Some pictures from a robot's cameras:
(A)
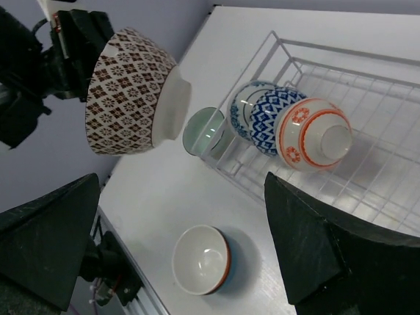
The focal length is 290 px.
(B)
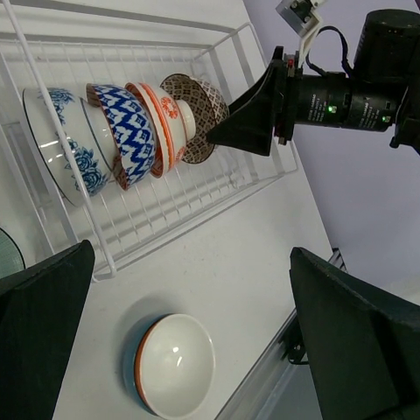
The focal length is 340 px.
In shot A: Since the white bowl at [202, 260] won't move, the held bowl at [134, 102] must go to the right in the image to meet it.
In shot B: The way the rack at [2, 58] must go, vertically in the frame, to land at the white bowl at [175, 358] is down.
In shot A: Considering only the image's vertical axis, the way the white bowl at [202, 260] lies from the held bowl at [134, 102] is down.
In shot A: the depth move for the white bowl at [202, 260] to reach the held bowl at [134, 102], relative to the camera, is closer
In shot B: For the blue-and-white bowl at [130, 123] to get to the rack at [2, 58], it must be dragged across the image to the left.
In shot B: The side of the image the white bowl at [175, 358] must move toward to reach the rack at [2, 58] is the left.
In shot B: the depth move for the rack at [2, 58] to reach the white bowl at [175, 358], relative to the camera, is farther
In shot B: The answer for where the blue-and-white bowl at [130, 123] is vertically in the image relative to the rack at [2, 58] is down.
